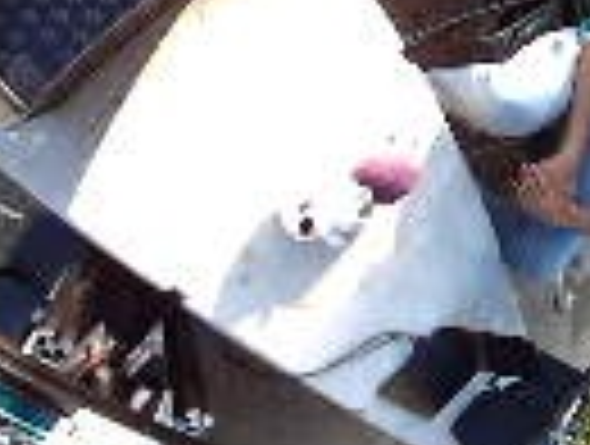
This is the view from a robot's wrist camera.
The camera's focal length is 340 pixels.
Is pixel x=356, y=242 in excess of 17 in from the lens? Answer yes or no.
Yes

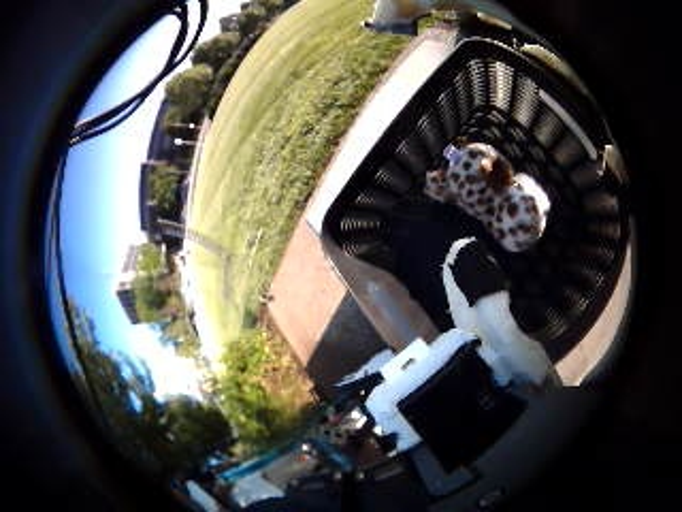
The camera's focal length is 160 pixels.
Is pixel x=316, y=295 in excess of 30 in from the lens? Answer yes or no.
Yes

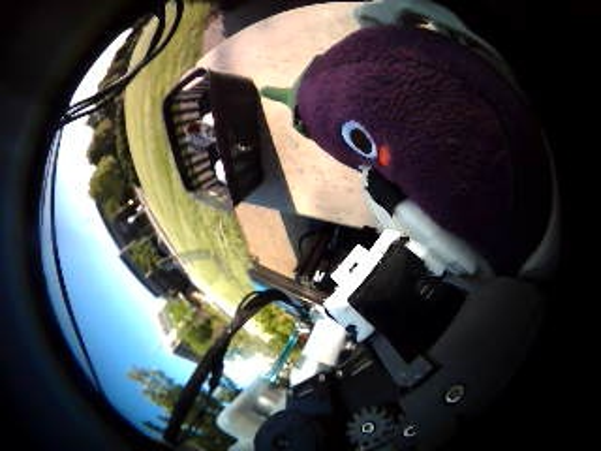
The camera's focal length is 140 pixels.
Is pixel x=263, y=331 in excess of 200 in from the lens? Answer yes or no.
No

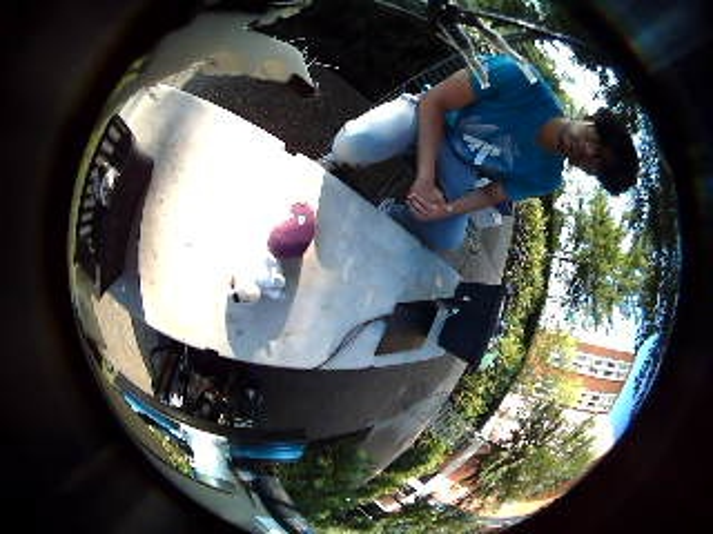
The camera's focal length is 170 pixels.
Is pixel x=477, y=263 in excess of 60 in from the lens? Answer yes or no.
Yes

